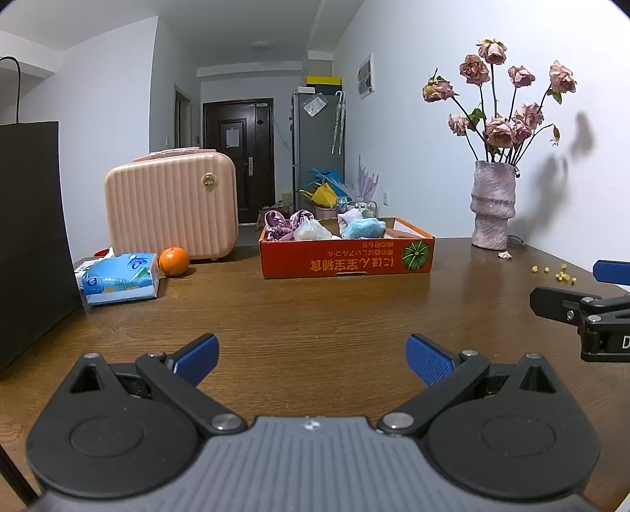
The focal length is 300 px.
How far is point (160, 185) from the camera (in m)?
0.56
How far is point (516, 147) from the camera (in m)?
0.60
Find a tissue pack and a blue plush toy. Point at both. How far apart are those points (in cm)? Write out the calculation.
Tissue pack: at (120, 277), depth ~ 41.8 cm
Blue plush toy: at (364, 227), depth ~ 59.9 cm
Offset across the image ~ 44.0 cm
Depth offset = 59.9 - 41.8 = 18.1 cm
Total distance = sqrt(offset across the image**2 + depth offset**2) = sqrt(44.0**2 + 18.1**2) = 47.6 cm
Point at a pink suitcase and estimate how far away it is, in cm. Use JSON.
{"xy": [173, 207], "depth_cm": 57.7}
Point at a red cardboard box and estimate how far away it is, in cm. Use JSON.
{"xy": [347, 259], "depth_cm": 53.6}
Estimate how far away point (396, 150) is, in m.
1.83
